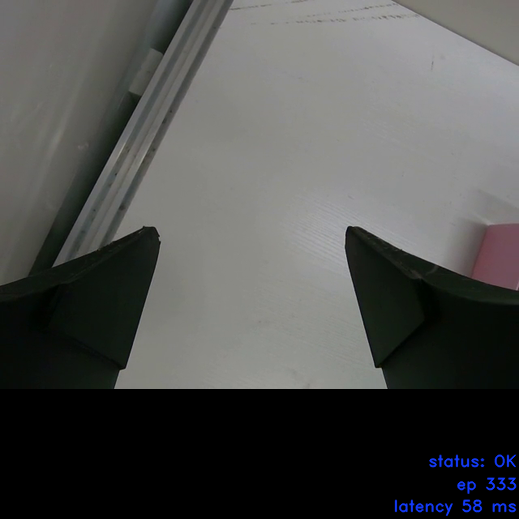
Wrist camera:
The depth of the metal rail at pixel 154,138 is 39.4 cm.
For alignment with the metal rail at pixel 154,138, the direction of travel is left.
